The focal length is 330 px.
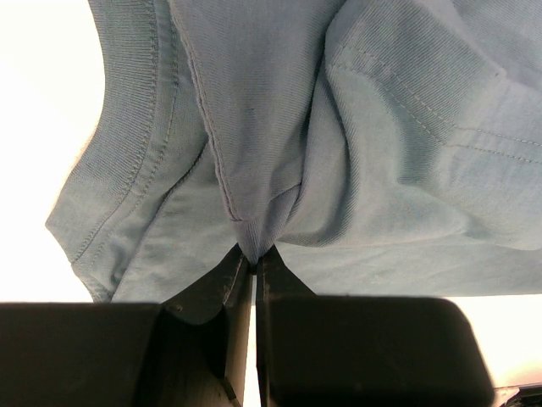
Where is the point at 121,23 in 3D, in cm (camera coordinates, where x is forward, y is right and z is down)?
(11.4, -5.1, -6.4)

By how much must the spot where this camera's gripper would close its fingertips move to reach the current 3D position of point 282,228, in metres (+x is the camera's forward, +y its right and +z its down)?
(0.023, 0.013, -0.007)

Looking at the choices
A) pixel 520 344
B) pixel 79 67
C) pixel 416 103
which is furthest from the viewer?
pixel 520 344

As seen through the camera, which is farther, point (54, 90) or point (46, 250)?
point (46, 250)

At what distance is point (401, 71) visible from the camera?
0.134 m

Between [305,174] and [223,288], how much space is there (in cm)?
8.5

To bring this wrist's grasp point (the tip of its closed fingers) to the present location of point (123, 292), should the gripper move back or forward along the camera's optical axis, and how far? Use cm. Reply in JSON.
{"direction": "forward", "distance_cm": 3.8}

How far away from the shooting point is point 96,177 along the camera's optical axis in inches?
5.77

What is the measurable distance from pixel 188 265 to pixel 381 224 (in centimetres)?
11.4

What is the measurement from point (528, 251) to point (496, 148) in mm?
134

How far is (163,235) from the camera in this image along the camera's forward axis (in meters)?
0.167

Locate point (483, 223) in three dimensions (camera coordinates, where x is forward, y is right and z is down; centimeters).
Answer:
(20.4, 13.4, 0.9)

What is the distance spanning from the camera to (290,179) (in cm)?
16.0

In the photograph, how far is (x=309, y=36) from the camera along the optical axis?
125mm

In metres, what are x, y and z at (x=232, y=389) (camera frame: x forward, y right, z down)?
(0.081, -0.009, 0.045)

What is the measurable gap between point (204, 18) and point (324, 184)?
0.091m

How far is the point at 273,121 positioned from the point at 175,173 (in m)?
0.049

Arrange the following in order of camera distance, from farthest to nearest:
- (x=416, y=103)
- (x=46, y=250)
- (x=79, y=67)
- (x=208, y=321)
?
(x=46, y=250) → (x=416, y=103) → (x=79, y=67) → (x=208, y=321)

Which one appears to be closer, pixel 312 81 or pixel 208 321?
pixel 208 321

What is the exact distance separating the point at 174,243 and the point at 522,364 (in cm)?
48.1

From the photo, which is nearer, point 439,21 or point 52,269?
point 439,21

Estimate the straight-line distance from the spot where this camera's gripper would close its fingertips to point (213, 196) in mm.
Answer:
33

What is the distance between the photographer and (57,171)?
0.143m

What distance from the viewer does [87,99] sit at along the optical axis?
0.129 m

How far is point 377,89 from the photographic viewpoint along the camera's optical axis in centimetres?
13.9

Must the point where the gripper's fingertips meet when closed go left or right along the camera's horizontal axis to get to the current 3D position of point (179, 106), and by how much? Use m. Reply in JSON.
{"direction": "left", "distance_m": 0.030}

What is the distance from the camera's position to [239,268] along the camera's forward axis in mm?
107
